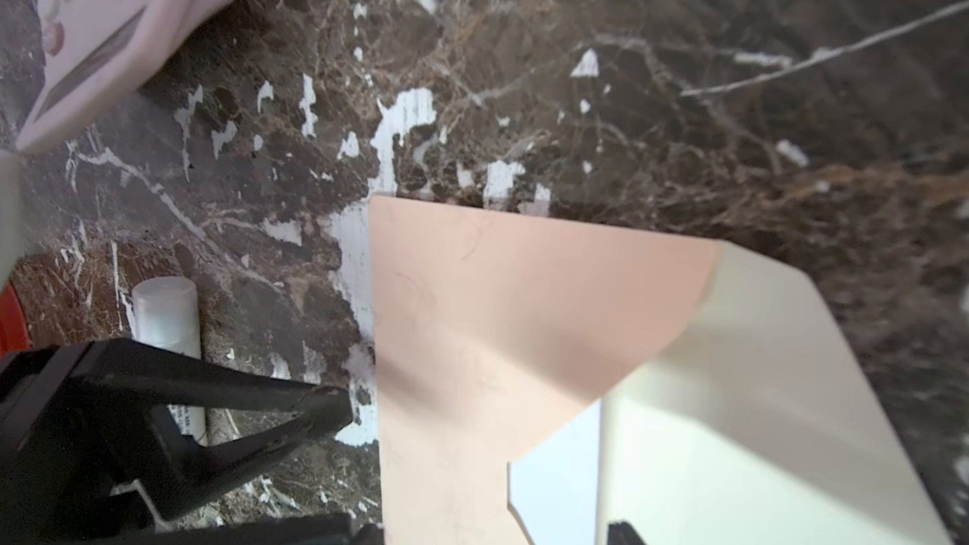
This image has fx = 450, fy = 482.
[request] From the camera's view, does the white tube at (167, 311) sit to the right or to the left of the letter at (563, 477)?
A. right
B. left
[reply] B.
[request] Which vertical direction in the frame gets the white tube at (167, 311) over to the letter at (563, 477)?
A. up
B. down
[reply] B.
[request] In camera depth, does carrying the white tube at (167, 311) to the letter at (563, 477) take it farther from the lens or closer to the lens?
A. closer
B. farther
[reply] A.
